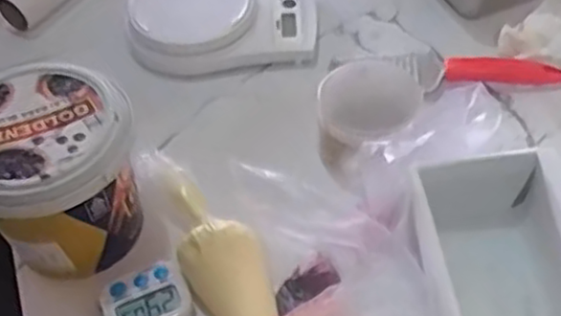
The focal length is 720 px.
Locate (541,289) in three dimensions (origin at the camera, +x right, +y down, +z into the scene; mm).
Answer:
(198, 100, 536)

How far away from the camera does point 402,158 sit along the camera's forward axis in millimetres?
539

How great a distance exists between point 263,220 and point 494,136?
233 millimetres

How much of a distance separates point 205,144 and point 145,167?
0.077 metres

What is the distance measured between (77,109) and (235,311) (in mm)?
196

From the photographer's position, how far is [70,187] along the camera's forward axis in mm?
486

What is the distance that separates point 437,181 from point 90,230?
0.260 m

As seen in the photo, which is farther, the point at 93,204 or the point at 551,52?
the point at 551,52

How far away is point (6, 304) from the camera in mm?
1338

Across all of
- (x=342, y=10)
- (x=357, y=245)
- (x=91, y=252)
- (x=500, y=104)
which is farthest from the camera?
(x=342, y=10)

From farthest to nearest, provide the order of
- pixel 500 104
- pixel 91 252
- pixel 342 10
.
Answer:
pixel 342 10
pixel 500 104
pixel 91 252

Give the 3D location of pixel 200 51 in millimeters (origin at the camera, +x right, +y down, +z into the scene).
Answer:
(-76, -102, 701)

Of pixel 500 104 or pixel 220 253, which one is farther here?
pixel 500 104

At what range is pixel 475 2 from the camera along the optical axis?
73.0 cm

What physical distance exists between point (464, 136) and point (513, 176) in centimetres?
6.1

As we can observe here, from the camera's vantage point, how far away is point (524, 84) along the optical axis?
683 millimetres

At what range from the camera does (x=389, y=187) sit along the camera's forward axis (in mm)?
560

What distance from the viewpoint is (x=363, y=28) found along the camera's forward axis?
2.470ft

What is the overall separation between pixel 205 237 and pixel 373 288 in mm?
129

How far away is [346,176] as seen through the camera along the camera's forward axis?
2.074 ft

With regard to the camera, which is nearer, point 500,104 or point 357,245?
point 357,245

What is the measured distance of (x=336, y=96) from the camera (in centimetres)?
62.8

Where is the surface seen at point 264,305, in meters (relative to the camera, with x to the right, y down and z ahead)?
(-0.013, 0.118, 0.573)
